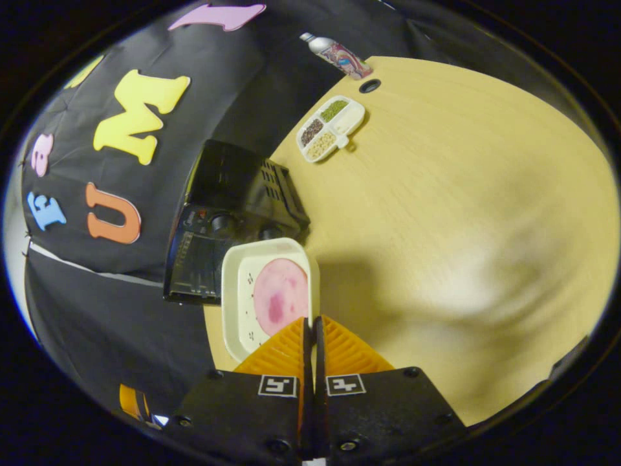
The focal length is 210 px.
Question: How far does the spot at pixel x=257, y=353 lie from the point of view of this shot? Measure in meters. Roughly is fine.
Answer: 0.09 m.

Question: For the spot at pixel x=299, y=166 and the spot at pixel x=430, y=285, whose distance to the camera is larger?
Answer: The spot at pixel x=299, y=166.

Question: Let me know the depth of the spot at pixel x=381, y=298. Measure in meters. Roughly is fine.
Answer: 0.22 m.

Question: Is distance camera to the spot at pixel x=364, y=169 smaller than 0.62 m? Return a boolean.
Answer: True

